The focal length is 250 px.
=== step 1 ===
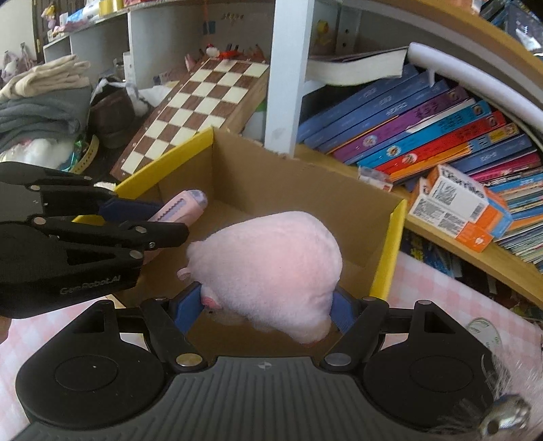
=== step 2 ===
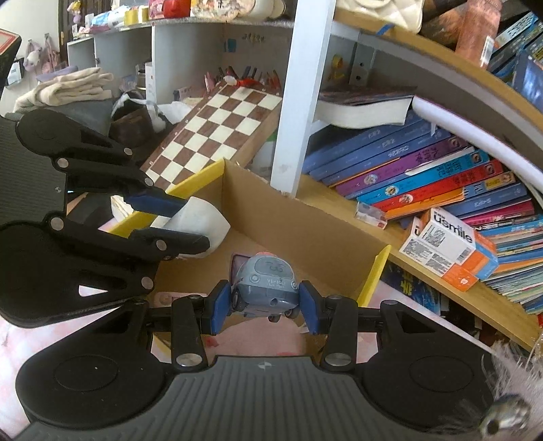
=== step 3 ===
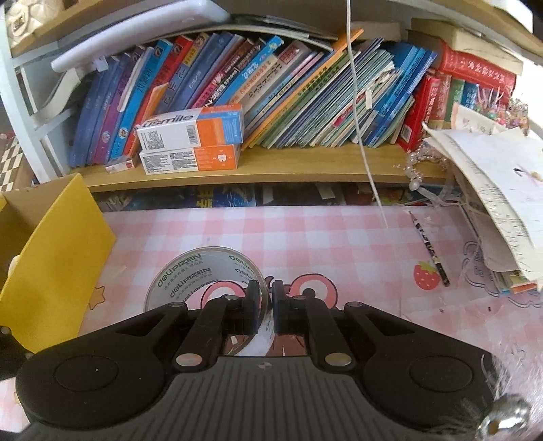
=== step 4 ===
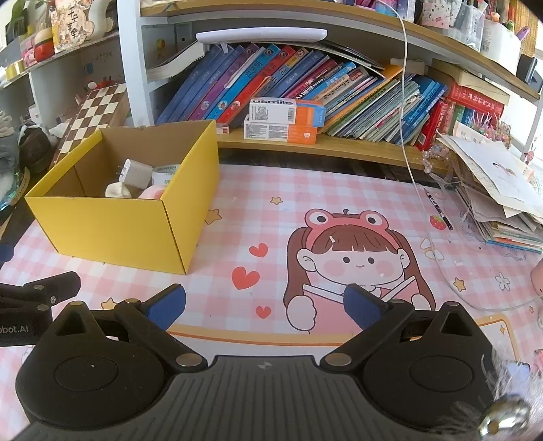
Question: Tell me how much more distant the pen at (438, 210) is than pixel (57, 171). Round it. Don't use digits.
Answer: twelve centimetres

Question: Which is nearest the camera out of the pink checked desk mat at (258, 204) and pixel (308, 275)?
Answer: pixel (308, 275)

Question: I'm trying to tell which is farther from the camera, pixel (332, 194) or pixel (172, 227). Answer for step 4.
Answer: pixel (332, 194)

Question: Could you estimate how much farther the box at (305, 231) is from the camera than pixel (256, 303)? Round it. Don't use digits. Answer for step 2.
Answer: sixteen centimetres

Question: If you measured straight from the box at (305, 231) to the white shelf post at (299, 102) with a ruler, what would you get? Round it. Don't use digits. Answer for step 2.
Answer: sixteen centimetres

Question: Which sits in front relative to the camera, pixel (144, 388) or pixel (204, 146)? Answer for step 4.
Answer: pixel (144, 388)

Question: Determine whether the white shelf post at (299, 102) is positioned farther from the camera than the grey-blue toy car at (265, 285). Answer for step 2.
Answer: yes

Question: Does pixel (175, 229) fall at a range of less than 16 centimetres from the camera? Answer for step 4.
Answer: no

